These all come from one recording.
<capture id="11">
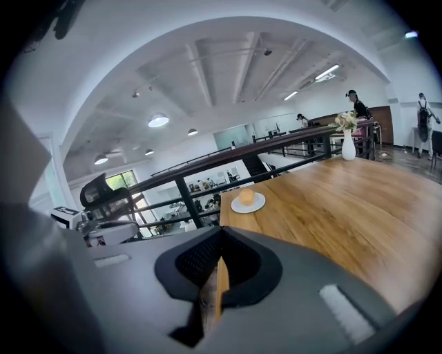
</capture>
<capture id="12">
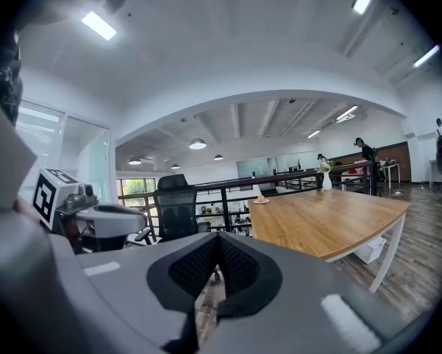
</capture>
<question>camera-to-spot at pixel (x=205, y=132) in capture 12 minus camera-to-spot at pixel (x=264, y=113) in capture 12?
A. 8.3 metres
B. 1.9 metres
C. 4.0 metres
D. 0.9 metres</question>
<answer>D.</answer>
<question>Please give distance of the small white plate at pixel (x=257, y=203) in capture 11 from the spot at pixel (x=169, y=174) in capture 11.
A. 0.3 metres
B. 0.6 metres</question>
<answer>B.</answer>
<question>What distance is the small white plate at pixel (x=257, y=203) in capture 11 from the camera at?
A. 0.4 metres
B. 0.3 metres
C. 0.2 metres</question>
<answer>A.</answer>
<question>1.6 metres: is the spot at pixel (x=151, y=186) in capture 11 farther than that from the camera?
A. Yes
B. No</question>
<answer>B.</answer>
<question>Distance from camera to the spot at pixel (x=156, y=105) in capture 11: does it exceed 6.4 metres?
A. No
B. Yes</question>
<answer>A.</answer>
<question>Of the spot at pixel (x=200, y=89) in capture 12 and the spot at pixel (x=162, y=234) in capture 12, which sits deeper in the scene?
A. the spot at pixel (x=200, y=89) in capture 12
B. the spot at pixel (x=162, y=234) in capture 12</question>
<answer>A.</answer>
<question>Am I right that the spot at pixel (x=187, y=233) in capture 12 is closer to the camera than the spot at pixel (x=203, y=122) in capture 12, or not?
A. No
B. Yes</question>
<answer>B.</answer>
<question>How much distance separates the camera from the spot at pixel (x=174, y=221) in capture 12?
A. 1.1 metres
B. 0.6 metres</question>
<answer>A.</answer>
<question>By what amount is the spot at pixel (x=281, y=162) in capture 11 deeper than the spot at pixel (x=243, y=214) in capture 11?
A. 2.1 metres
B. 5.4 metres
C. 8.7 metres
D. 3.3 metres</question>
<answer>D.</answer>
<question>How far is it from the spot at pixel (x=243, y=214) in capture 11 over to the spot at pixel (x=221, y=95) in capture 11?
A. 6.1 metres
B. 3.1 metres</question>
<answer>A.</answer>
